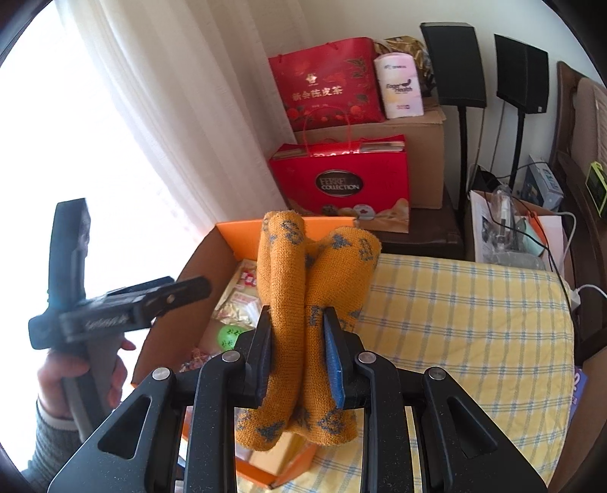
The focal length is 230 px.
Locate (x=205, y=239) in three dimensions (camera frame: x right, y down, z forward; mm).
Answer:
(-152, -21, 363)

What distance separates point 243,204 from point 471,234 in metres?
0.534

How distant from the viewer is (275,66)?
1.356 feet

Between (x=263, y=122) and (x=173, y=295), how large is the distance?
0.519 meters

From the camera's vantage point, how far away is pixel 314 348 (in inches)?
3.84

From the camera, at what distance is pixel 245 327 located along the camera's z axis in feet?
1.064

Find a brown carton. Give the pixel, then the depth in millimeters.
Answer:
(421,152), 460 millimeters

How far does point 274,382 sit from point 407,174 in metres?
0.470

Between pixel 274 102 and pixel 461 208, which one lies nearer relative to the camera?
pixel 274 102

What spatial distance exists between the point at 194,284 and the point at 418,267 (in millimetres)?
284

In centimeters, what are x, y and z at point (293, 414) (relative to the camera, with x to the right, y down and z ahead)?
(-0.2, 7.9, 9.2)

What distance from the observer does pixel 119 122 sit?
205mm

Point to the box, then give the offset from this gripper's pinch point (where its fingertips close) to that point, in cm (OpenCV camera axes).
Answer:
[228, 243], offset (-12.5, -5.2, 27.2)

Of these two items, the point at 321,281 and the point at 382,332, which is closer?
the point at 321,281

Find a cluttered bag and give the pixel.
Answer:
(504, 212)

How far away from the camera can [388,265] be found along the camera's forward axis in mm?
320

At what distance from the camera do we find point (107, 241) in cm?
30.9

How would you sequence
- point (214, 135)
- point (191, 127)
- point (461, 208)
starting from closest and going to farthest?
point (191, 127), point (214, 135), point (461, 208)

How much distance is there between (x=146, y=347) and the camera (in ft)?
0.853

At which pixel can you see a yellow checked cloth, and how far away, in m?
(467, 326), 0.223 m

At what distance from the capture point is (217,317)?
1.162 ft
